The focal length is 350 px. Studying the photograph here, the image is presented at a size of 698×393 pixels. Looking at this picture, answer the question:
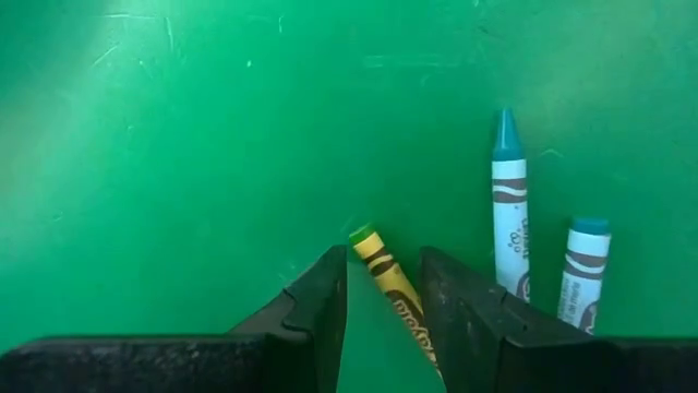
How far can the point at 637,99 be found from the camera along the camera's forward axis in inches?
3.48

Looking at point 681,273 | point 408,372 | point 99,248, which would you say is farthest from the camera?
point 99,248

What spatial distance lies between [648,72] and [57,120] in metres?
0.19

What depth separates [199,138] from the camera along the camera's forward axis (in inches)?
4.68

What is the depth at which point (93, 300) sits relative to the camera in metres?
0.14

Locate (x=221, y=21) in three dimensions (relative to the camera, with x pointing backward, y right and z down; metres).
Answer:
(-0.109, -0.040, -0.055)

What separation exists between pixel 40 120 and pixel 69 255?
0.178 ft

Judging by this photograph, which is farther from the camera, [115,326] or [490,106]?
[115,326]

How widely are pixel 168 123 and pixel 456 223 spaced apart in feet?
0.33

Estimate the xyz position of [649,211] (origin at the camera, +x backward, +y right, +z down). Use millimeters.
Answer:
(-92, 78, 3)

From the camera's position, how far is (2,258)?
0.500 feet

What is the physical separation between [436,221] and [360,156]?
0.03 metres

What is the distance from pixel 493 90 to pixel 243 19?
77 mm

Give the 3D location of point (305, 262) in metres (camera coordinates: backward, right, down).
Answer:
(-0.118, -0.015, 0.021)

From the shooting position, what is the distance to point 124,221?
0.436 feet

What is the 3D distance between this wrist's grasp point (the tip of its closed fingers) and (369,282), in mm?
10

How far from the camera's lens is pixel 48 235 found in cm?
14.4

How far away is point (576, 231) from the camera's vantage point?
0.302 feet

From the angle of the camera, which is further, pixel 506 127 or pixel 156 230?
pixel 156 230

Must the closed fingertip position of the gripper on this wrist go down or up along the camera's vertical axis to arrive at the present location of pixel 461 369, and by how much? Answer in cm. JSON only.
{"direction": "down", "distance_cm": 1.7}

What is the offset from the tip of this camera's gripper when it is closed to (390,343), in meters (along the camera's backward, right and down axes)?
(-0.008, 0.003, 0.029)

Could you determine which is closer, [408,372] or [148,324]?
[408,372]

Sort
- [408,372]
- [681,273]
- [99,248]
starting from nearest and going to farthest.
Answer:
[681,273] < [408,372] < [99,248]

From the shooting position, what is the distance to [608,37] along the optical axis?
0.09 metres

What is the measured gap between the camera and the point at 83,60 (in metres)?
0.12

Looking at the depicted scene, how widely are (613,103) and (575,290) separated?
0.164 ft

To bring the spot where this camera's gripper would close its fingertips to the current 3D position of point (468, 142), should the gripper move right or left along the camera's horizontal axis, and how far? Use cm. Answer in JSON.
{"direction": "right", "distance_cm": 2.3}
